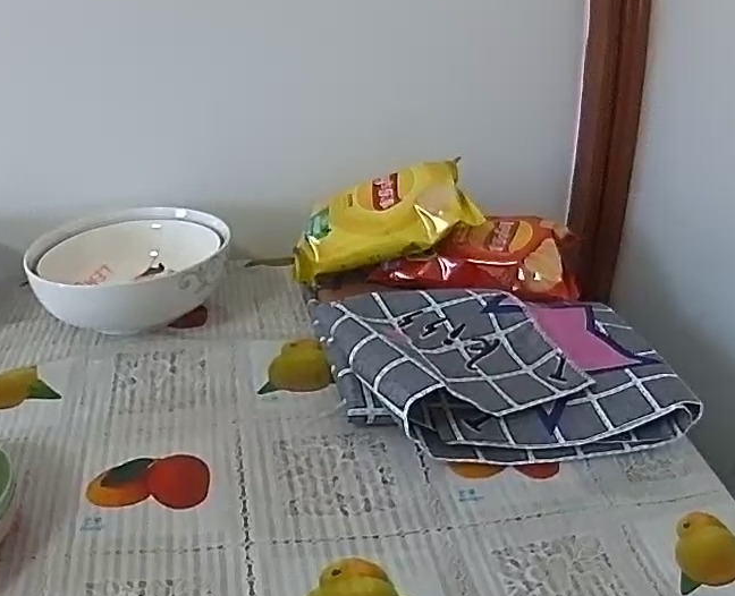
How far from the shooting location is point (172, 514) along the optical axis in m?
0.411

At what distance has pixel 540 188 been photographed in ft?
2.753

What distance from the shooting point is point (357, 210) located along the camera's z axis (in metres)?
0.679

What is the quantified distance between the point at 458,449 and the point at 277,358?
181 mm

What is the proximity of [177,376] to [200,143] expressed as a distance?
0.292 metres

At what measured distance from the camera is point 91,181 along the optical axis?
70.8 cm

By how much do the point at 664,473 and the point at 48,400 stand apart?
1.569 ft

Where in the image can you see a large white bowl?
[128, 279]

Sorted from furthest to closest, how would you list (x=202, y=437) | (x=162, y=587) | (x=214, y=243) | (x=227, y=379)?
1. (x=214, y=243)
2. (x=227, y=379)
3. (x=202, y=437)
4. (x=162, y=587)

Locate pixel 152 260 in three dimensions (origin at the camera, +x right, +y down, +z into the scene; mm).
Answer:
(-218, -44, 699)

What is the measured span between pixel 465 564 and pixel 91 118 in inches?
22.53

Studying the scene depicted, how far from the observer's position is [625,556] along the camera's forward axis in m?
0.404

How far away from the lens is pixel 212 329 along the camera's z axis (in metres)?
0.620

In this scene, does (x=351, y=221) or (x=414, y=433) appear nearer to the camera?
(x=414, y=433)

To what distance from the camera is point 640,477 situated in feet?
1.545

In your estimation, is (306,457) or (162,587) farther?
(306,457)

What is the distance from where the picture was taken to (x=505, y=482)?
1.506ft

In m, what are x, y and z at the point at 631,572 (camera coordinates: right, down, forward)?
(0.170, 0.162, 0.392)

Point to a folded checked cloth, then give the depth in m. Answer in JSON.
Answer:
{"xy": [501, 381], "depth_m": 0.520}
